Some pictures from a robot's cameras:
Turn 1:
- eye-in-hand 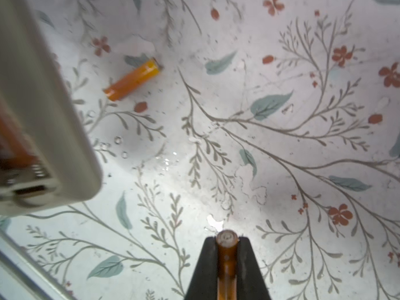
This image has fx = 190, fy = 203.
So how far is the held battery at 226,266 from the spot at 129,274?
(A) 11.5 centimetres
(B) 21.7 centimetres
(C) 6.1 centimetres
(A)
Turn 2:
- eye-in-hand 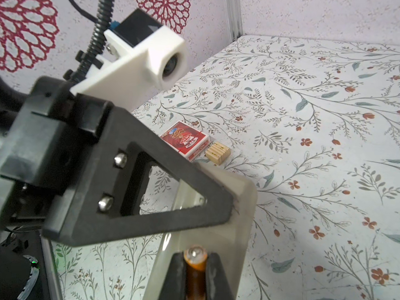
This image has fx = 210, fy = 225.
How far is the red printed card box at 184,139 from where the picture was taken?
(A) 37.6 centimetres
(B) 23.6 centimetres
(A)
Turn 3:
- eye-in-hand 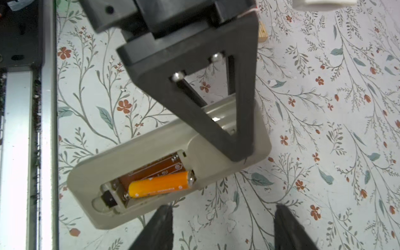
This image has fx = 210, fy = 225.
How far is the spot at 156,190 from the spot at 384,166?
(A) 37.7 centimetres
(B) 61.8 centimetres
(A)
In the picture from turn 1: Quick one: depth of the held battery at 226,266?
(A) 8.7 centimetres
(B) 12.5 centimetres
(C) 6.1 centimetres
(A)
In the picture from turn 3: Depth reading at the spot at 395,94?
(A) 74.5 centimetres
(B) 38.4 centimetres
(B)
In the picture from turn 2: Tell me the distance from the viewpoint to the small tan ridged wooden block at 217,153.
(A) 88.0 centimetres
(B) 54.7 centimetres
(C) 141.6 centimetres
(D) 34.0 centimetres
(D)
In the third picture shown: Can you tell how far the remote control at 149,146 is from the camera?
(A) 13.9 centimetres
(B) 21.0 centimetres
(A)
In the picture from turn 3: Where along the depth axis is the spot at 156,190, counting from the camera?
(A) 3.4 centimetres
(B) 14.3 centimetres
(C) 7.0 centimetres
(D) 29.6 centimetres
(B)
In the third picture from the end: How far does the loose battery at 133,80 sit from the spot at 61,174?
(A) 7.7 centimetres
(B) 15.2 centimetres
(A)
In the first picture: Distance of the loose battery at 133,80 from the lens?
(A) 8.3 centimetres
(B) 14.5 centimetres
(B)
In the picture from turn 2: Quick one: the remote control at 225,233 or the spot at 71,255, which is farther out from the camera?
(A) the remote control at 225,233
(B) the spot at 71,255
(B)
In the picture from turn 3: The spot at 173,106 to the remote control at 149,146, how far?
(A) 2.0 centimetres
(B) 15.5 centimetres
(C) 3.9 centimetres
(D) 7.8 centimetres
(C)
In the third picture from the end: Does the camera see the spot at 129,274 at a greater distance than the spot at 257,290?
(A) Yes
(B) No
(A)
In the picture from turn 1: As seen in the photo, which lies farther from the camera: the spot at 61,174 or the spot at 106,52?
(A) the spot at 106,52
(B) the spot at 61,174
(A)
